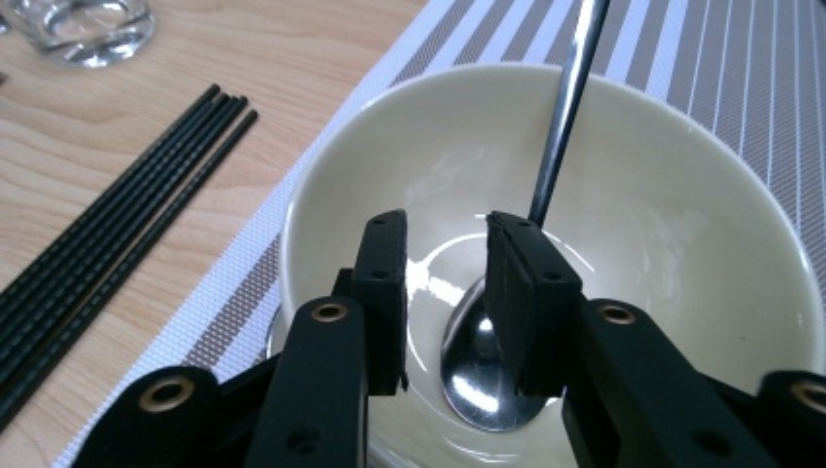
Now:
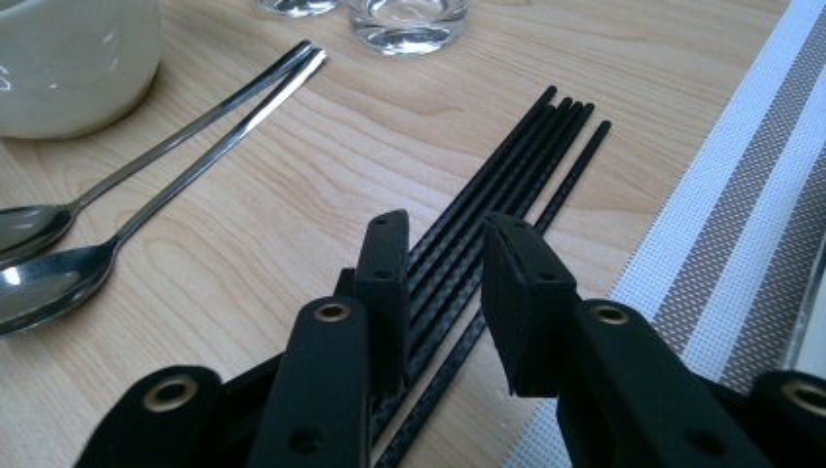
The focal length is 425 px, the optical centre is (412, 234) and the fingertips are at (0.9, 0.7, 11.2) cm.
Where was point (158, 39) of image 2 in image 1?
out of view
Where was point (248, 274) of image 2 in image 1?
out of view
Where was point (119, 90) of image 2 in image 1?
out of view
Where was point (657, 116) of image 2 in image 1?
[302, 100]
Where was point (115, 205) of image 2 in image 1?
out of view
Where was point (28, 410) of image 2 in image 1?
out of view
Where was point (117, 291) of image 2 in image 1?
out of view
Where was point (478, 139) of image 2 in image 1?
[141, 139]
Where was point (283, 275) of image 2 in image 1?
out of view
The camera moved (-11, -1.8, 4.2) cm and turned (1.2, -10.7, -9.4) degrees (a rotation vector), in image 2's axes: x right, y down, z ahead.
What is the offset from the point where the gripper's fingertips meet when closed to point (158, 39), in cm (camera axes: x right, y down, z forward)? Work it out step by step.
Same point in image 1: out of view, so can't triangulate
Depth by eye ≈ 19.8 cm
Right of the camera = (x − centre x) × depth / focal length = (158 − 412) × 19.8 / 425 = -11.8 cm
Down from the camera = (y − centre y) × depth / focal length = (39 − 234) × 19.8 / 425 = -9.1 cm
Offset = (right, down, depth) − fingertips = (-11.8, -9.1, 19.8) − (0.9, 0.7, 11.2) = (-12.7, -9.8, 8.6) cm
If I closed now, would that point be between the fingertips? no
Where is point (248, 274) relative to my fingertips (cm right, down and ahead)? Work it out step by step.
Same point in image 1: out of view, so can't triangulate
Depth by eye ≈ 15.3 cm
Right of the camera = (x − centre x) × depth / focal length = (248 − 412) × 15.3 / 425 = -5.9 cm
Down from the camera = (y − centre y) × depth / focal length = (274 − 234) × 15.3 / 425 = 1.4 cm
Offset = (right, down, depth) − fingertips = (-5.9, 1.4, 15.3) − (0.9, 0.7, 11.2) = (-6.8, 0.7, 4.1) cm
If I closed now, would that point be between the fingertips? no
